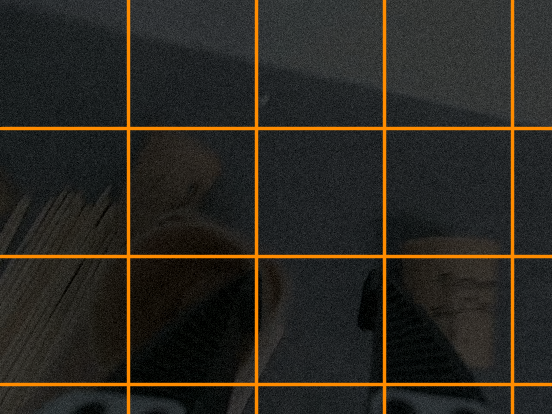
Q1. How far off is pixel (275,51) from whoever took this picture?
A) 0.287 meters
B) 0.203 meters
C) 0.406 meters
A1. C)

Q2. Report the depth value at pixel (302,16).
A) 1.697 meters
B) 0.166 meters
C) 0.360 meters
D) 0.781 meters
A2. C)

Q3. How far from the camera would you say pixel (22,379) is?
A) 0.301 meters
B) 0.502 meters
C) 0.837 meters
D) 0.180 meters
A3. A)

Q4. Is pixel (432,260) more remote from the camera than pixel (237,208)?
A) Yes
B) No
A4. B)

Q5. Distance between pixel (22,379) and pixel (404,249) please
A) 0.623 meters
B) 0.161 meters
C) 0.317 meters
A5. C)

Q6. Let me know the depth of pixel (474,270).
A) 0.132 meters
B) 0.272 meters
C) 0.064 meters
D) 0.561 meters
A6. B)

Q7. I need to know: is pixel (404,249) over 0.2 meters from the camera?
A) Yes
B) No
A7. A)

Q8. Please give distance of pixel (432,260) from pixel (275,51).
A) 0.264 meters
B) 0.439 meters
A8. A)

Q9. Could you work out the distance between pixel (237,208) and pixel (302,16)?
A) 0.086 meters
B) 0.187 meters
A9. B)

